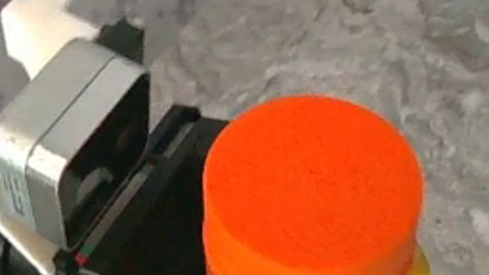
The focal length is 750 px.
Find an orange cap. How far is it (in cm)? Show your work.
Location: (316, 184)
Edges: (205, 204), (421, 204)
Span in pixels = 421 - 205 = 216 px
Actual span ≈ 4.6 cm
Depth = focal length · actual span / span in pixels = 750 · 4.6 / 216 = 16.0 cm
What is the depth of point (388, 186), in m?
0.163
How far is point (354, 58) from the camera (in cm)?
68.5
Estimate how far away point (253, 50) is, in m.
0.769
